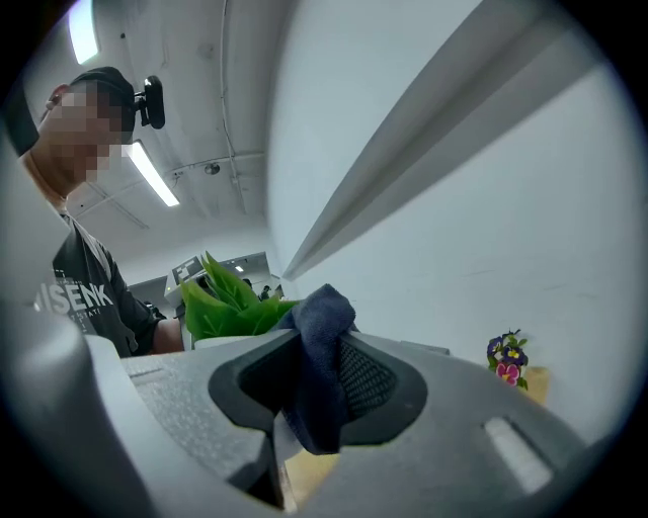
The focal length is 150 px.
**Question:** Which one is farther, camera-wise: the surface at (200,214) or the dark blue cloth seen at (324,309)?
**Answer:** the surface at (200,214)

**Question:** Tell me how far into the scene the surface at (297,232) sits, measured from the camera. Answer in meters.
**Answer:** 1.161m

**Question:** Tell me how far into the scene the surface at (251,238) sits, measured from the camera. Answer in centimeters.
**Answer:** 307.0cm

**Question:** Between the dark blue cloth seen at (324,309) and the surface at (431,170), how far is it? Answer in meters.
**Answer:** 0.481m

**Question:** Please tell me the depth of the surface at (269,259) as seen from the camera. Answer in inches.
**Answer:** 123.3in

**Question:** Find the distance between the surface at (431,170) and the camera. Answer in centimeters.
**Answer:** 34.5cm

